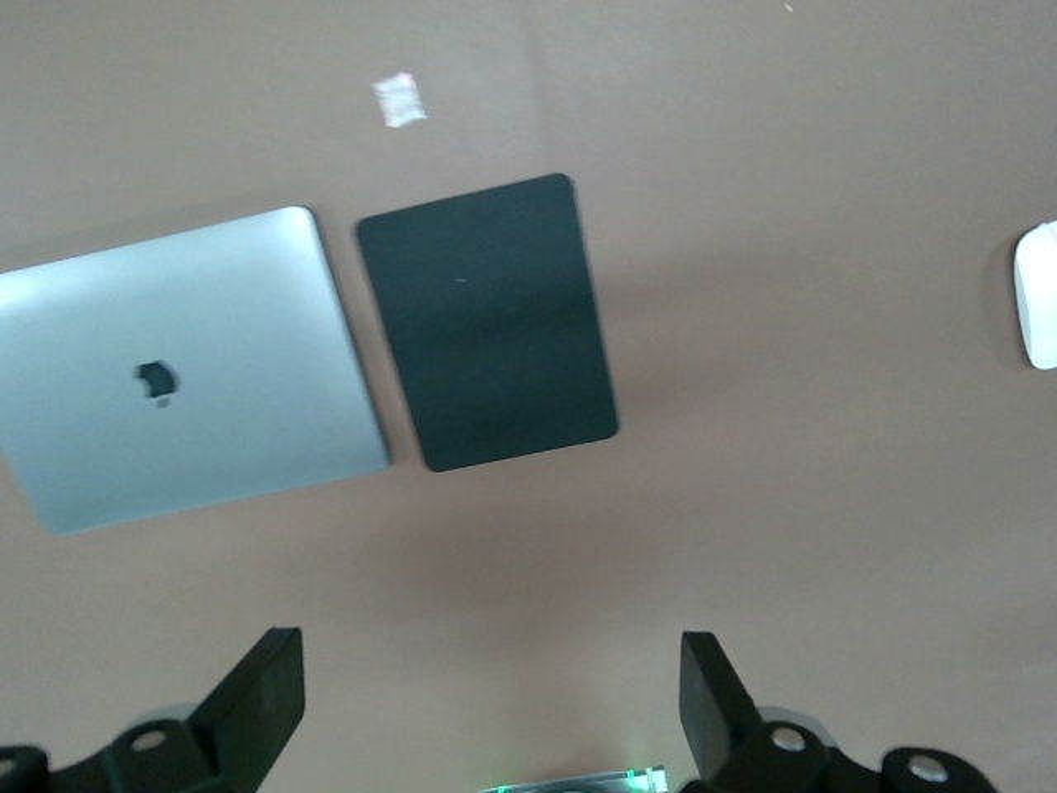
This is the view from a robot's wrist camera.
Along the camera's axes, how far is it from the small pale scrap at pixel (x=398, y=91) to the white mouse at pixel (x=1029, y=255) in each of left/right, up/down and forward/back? 457 mm right / 105 mm down / 29 mm forward
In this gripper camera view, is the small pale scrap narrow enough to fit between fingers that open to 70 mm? yep
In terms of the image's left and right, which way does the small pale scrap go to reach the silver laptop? left
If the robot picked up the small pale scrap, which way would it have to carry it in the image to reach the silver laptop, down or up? down
